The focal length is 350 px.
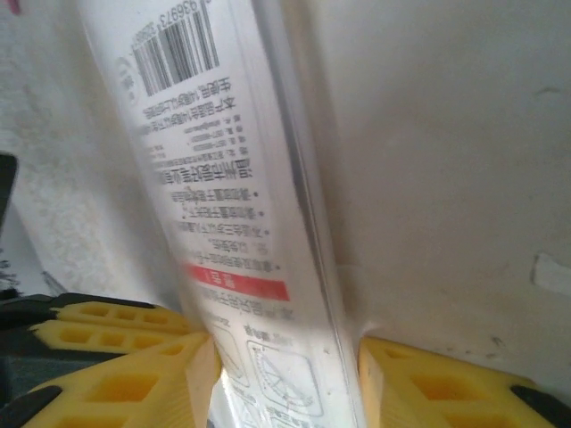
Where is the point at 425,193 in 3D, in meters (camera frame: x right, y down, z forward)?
(0.024, -0.004, 0.060)

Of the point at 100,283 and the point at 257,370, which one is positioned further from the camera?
the point at 100,283

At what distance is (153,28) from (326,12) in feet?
0.157

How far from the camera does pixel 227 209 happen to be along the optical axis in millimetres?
93

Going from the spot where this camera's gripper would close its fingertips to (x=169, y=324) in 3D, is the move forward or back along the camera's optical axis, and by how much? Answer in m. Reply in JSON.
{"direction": "forward", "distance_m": 0.051}

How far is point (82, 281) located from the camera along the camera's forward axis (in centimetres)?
33.7

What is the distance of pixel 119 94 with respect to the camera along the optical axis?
0.359 ft

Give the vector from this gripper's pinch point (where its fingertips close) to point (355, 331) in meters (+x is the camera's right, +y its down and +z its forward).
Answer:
(0.016, -0.008, -0.008)

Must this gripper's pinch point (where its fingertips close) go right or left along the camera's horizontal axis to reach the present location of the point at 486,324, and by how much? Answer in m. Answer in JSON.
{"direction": "right", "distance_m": 0.036}

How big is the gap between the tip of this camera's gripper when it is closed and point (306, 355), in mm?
7

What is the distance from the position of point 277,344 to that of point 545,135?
0.277 ft

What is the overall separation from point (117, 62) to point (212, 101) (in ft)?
0.148

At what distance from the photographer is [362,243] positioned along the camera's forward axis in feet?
0.243

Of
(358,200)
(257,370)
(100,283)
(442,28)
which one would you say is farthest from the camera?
(100,283)

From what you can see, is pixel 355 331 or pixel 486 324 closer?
pixel 486 324

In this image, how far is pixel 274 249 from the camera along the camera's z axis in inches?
3.47

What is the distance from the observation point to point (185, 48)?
8.0cm

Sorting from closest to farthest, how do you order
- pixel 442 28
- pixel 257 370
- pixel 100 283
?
pixel 442 28 → pixel 257 370 → pixel 100 283

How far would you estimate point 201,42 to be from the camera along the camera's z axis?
0.076 m

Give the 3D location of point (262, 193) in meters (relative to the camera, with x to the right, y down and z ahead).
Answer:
(-0.005, -0.006, 0.082)

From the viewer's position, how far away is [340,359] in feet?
0.293

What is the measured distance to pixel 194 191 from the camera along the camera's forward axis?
0.099 meters

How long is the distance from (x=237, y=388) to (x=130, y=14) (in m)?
0.123

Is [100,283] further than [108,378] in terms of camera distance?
Yes

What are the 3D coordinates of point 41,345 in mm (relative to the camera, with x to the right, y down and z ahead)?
(-76, 40, 108)

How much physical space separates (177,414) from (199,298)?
0.199 feet
